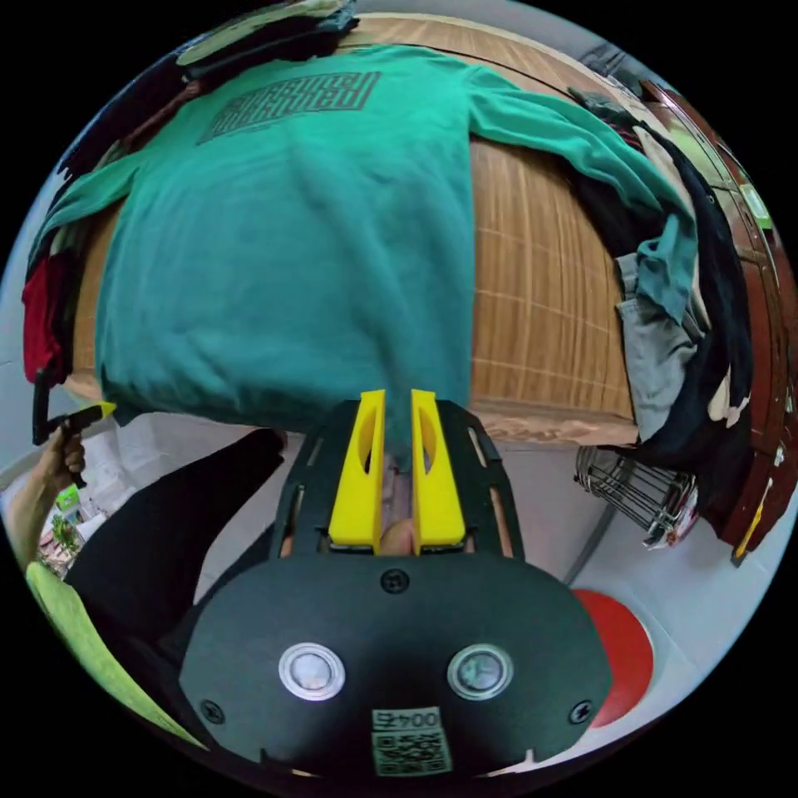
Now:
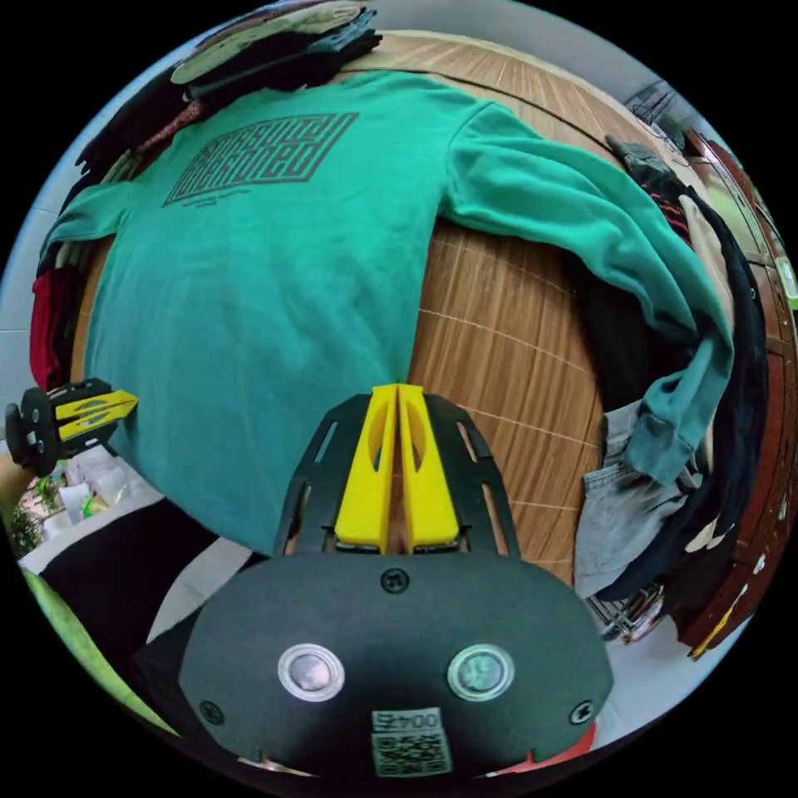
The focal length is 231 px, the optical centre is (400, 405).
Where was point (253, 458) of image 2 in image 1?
[358, 294]
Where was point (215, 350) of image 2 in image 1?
[304, 216]
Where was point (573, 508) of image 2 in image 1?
[616, 333]
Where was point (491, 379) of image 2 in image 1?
[535, 226]
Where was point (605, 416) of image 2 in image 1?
[615, 260]
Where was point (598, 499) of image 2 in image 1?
[631, 324]
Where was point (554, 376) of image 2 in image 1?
[573, 230]
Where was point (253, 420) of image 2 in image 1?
[356, 258]
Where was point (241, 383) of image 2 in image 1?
[340, 232]
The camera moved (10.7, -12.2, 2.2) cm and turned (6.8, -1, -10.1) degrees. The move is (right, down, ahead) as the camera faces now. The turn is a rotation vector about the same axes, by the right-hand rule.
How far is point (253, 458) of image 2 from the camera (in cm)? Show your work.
Match in image 1: (358, 294)
Lens distortion: too large to triangulate
Depth ≈ 17.1 cm
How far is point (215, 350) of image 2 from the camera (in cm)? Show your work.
Match in image 1: (304, 216)
Lens distortion: too large to triangulate
Depth ≈ 16.3 cm
